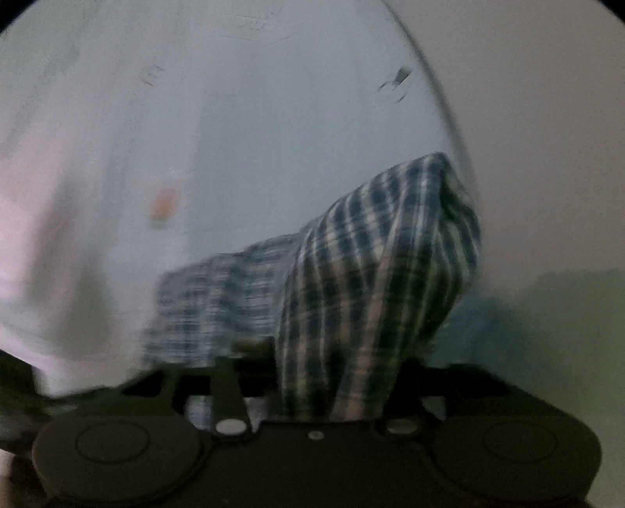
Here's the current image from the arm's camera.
**Need depth of the surface at 141,118 from the camera. Answer in centimeters. Round it. Spell it out.**
Thirty-two centimetres

**Range to the surface at 297,455 in centimeters? Round it. Spell it out.**
Five centimetres

**What's the camera's distance to the surface at 184,211 in centimeters? Round it. Spell it out.**
Thirty-one centimetres

